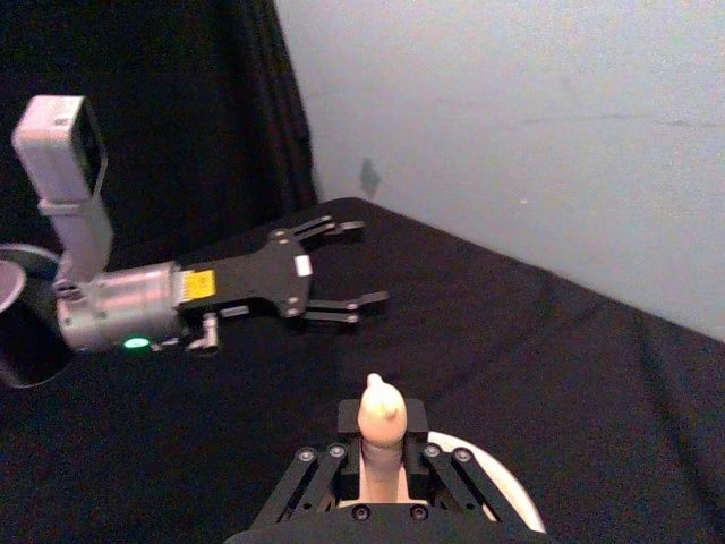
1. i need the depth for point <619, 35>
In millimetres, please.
About 354 millimetres.
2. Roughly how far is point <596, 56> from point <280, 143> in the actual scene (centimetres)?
About 63.4 centimetres.
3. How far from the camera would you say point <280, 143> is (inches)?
About 35.1 inches.
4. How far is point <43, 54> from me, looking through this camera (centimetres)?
About 69.0 centimetres.
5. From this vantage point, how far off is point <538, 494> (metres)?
About 0.287 metres.
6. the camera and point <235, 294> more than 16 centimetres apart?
Yes.
